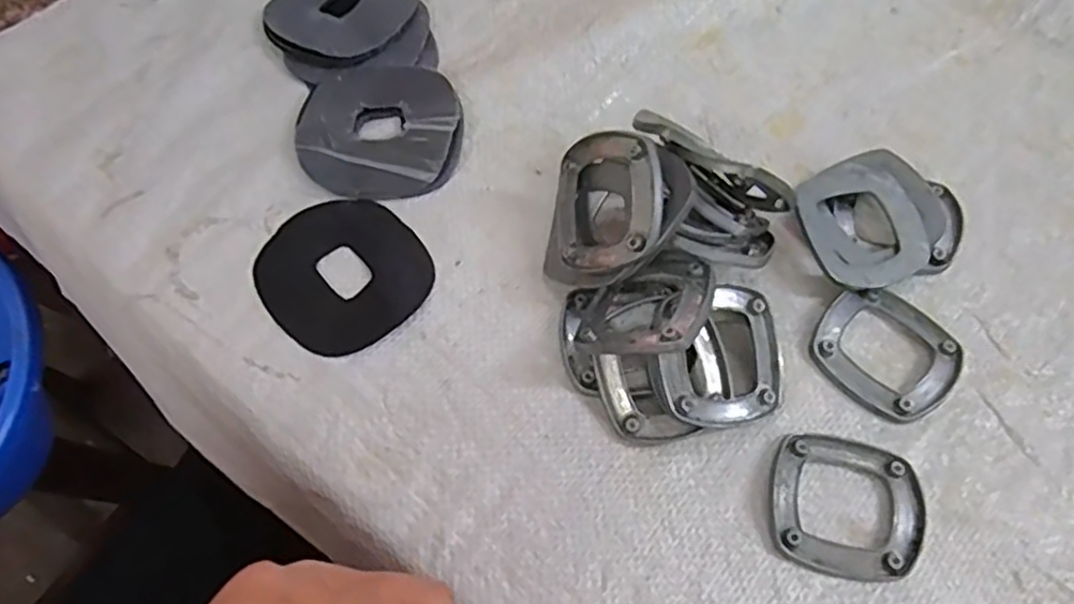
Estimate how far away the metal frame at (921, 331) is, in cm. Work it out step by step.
Opposite edges: (827, 307), (947, 395)
Actual size: about 6.9 cm
Apparent size = sqrt((947 - 827)^2 + (395 - 307)^2) = 149 px
Focal length: about 710 px
Depth = focal length * actual size / apparent size = 710 * 6.9 / 149 = 32.9 cm
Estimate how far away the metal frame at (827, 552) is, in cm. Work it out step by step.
Opposite edges: (769, 505), (925, 505)
Actual size: about 6.5 cm
Apparent size = 925 - 769 = 156 px
Depth = focal length * actual size / apparent size = 710 * 6.5 / 156 = 29.6 cm
